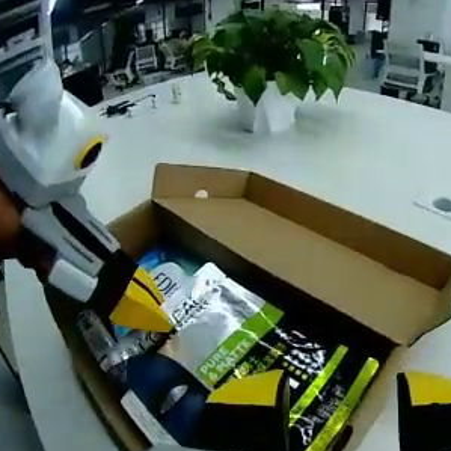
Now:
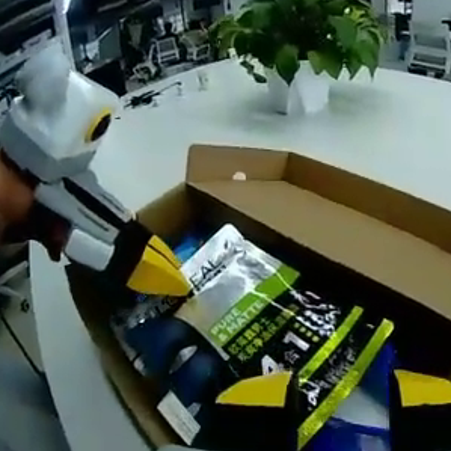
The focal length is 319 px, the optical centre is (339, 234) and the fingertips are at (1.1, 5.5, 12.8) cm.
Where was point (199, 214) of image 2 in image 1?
[163, 230]
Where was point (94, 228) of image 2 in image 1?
[79, 259]
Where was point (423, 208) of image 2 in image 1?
[371, 229]
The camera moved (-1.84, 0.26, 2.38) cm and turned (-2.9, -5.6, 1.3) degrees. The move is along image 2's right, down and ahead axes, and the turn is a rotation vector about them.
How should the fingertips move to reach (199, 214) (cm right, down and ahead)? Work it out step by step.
Same point in image 1: (163, 230)
Lens distortion: too large to triangulate
Depth by eye ≈ 30.7 cm
Right of the camera ≈ -14.4 cm
Down from the camera ≈ -2.0 cm
From the fingertips = (right, down, depth) − fingertips = (-14.4, -2.0, 30.7) − (1.1, 5.5, 12.8) = (-15.5, -7.5, 17.9) cm
Between the fingers? no
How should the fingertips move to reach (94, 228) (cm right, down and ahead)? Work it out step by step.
Same point in image 1: (79, 259)
Lens distortion: too large to triangulate
Depth by eye ≈ 15.5 cm
Right of the camera ≈ -15.2 cm
Down from the camera ≈ -0.4 cm
From the fingertips = (right, down, depth) − fingertips = (-15.2, -0.4, 15.5) − (1.1, 5.5, 12.8) = (-16.3, -5.9, 2.7) cm
Between the fingers? no
